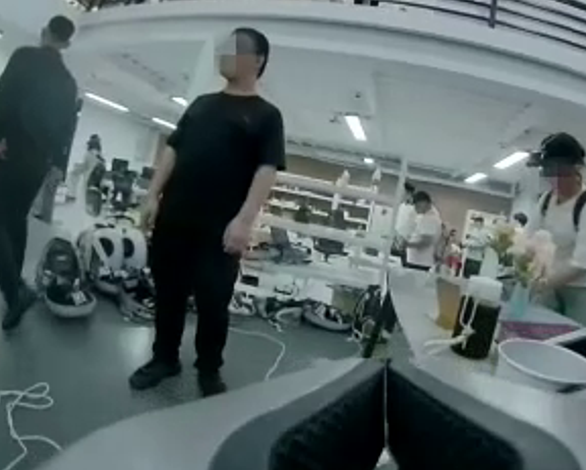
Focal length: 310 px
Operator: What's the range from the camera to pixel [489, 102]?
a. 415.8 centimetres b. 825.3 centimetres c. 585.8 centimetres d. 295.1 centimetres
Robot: d. 295.1 centimetres
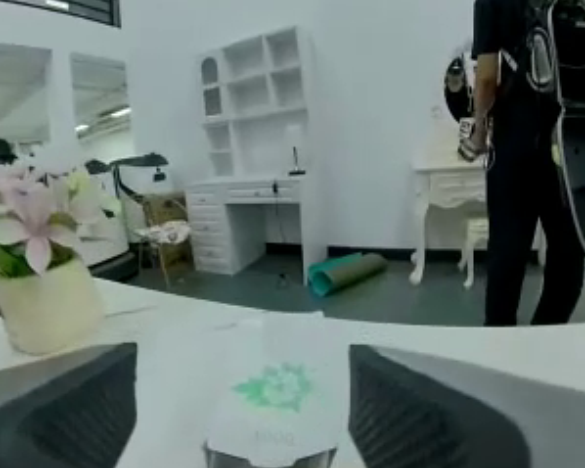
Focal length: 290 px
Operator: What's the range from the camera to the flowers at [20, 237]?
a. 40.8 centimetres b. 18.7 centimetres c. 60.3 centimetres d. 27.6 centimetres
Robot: b. 18.7 centimetres
